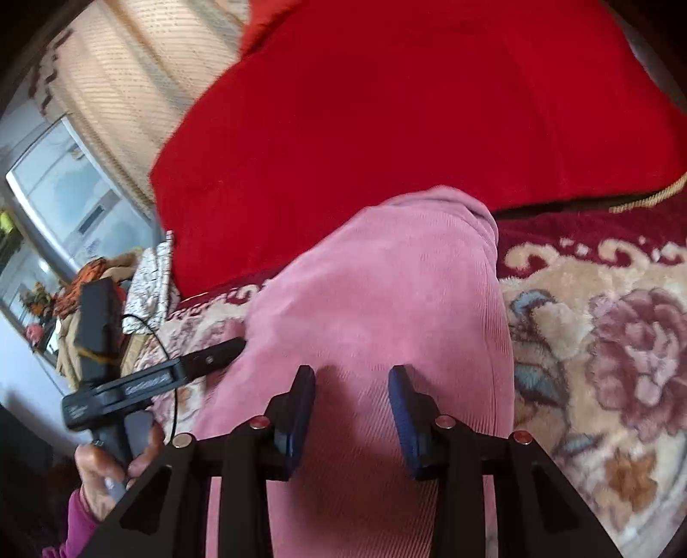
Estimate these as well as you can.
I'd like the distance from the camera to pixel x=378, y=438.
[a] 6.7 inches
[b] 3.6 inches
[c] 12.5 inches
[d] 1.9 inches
b
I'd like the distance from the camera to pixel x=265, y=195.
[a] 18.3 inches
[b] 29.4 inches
a
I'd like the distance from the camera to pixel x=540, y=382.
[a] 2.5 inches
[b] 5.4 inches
b
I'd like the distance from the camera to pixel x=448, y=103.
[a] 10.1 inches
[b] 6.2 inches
a
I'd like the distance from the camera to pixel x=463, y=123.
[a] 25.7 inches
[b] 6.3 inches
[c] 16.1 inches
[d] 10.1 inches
d
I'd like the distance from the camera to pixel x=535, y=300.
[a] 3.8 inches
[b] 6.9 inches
b
